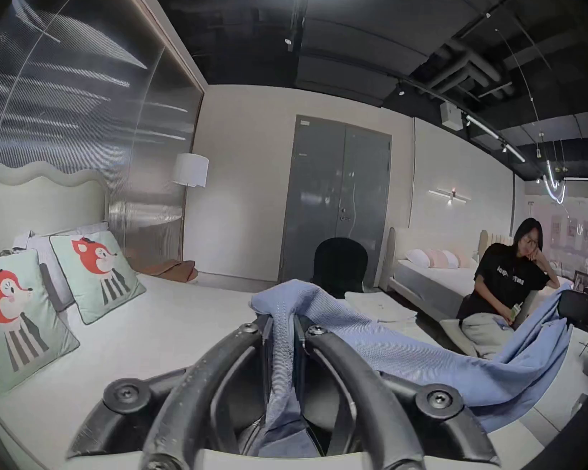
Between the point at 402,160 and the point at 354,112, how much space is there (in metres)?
1.026

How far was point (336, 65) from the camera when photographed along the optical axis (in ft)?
6.017

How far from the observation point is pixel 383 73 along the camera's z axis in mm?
1755

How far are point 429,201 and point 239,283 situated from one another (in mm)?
3159

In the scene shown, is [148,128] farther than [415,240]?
No

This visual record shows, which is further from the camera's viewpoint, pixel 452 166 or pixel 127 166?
pixel 452 166

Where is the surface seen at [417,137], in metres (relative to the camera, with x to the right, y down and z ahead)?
(2.004, -1.569, 2.658)

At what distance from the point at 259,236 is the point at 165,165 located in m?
1.479

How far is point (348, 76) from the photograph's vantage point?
2014mm

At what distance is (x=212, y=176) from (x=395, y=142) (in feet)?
8.988

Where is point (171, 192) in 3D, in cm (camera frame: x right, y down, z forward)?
(-145.1, -50.7, 209.6)

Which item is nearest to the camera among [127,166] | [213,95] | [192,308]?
[192,308]

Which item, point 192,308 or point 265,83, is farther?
point 265,83

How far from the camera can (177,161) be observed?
170.0 centimetres

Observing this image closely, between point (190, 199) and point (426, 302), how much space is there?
3.177 meters

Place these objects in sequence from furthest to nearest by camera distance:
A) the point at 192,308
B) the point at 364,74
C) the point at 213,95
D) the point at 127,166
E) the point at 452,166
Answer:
1. the point at 452,166
2. the point at 213,95
3. the point at 364,74
4. the point at 127,166
5. the point at 192,308

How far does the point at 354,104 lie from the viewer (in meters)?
2.540

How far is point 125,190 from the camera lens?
1278 millimetres

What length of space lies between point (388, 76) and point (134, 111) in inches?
107.05

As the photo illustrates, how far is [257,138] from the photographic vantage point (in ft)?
8.217

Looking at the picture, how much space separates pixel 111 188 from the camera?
1097mm

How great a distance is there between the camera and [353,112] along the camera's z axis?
2556mm

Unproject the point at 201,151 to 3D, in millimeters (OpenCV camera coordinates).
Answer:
(-1270, -1152, 2456)
